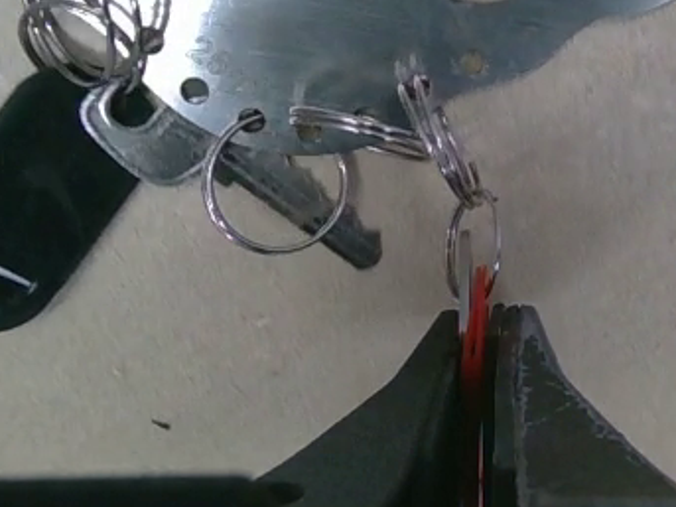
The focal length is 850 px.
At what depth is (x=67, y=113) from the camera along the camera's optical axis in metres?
0.143

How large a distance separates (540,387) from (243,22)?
73mm

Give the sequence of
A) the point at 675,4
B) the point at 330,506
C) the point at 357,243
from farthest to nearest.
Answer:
the point at 357,243 → the point at 675,4 → the point at 330,506

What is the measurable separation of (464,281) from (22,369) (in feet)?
0.257

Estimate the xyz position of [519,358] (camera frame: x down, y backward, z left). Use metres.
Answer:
(0.015, -0.119, -0.026)

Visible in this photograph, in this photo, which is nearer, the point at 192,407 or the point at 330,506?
the point at 330,506

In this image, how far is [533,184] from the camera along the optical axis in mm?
149

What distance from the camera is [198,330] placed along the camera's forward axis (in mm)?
162

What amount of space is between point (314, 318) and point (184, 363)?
0.97 inches

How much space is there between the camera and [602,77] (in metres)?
0.140

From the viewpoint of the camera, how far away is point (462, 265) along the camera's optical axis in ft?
0.511

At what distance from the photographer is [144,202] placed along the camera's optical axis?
0.151 meters

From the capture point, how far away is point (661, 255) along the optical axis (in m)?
0.154

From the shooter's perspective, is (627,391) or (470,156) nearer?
(470,156)

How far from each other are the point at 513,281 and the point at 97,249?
0.072 meters

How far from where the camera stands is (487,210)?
0.151 metres

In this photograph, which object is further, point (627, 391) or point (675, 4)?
point (627, 391)

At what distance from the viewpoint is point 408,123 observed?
144mm

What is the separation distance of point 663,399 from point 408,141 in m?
0.077

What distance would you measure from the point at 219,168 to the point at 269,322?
0.031m

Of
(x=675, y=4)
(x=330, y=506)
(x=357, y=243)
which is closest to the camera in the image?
(x=330, y=506)

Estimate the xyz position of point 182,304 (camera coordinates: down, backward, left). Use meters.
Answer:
(0.009, -0.160, 0.026)

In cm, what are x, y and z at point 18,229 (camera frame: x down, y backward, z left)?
(-0.4, -15.1, 4.9)
